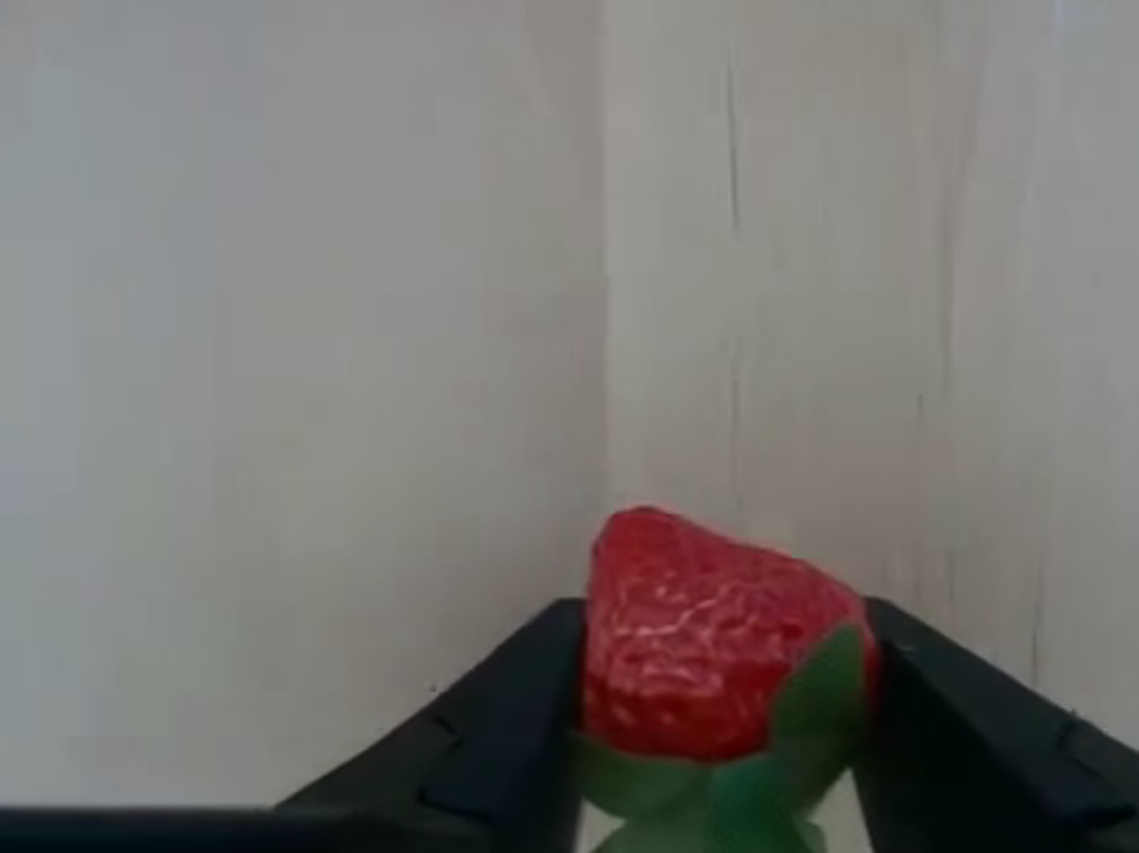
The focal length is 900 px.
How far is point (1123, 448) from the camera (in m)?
0.13
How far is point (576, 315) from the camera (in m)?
0.13
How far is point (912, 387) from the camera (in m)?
0.13
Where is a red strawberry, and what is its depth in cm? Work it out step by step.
Position in the image: (715, 609)
Edges: (719, 759), (741, 543)
Apparent size = √((741 − 719)² + (759 − 543)²) = 217 px
True size ≈ 2.4 cm
Depth = focal length × true size ÷ apparent size = 900 × 2.4 ÷ 217 = 10.0 cm
